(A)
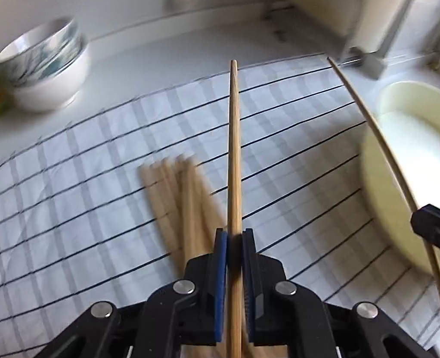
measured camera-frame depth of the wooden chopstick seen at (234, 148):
145 mm
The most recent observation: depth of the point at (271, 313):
69 mm
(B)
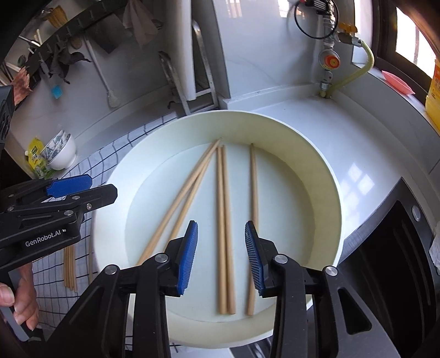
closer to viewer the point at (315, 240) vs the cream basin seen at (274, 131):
The point at (315, 240)
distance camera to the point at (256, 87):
328 mm
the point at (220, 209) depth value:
208 mm
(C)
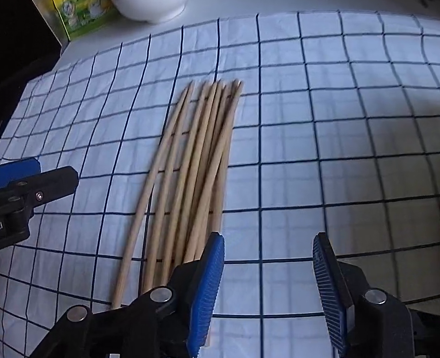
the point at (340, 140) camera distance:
218 mm
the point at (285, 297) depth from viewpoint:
175 mm
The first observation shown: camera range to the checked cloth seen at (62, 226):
250 mm
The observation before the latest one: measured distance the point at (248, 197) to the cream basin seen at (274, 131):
99 mm
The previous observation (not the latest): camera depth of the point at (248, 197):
217 mm
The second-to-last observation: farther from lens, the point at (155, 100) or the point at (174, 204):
The point at (155, 100)
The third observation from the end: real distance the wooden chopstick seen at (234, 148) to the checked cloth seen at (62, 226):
221 mm
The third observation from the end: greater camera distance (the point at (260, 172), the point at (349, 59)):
The point at (349, 59)
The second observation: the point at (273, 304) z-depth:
142 mm
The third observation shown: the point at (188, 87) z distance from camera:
288 mm
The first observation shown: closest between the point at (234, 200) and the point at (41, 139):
The point at (234, 200)
